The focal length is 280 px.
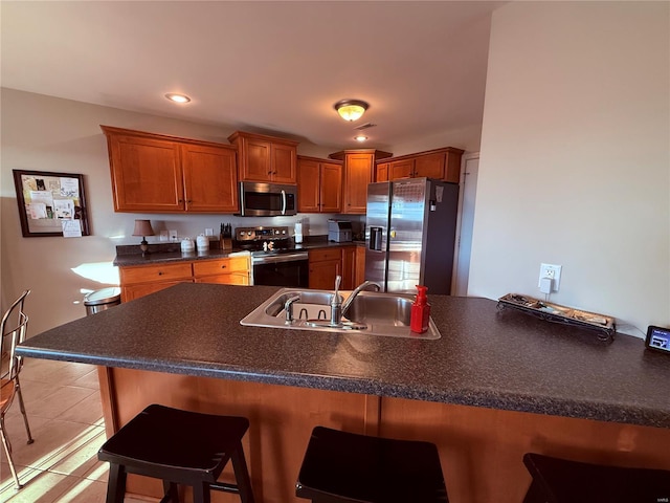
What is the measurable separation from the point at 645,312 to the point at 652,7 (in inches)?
42.3

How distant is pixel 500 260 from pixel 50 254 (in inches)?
147

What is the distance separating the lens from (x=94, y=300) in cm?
244

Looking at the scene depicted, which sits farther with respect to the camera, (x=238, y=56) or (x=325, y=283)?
(x=325, y=283)

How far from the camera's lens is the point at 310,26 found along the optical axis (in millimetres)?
1540

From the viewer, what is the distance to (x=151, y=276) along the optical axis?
2.68 meters

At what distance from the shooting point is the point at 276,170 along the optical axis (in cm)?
350

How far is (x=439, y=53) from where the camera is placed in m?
1.79

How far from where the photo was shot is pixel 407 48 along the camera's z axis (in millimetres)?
1738

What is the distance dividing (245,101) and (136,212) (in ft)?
5.15

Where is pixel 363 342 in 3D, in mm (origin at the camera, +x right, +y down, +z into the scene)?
(101, 319, 968)

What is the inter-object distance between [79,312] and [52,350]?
8.38 feet

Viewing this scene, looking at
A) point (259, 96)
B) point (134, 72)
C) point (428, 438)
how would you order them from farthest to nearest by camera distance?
1. point (259, 96)
2. point (134, 72)
3. point (428, 438)

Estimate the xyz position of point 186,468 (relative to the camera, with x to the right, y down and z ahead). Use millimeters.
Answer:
(-420, 616, 779)

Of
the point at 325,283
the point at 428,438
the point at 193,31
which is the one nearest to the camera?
the point at 428,438

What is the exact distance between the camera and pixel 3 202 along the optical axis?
239cm

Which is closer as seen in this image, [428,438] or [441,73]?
[428,438]

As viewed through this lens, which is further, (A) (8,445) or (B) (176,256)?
(B) (176,256)

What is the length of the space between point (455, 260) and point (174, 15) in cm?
352

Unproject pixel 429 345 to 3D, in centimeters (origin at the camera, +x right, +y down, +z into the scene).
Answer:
(33, 32, 95)

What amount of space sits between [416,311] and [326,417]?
1.72 ft

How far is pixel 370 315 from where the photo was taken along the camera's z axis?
1.54 m

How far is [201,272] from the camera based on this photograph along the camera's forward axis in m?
2.96
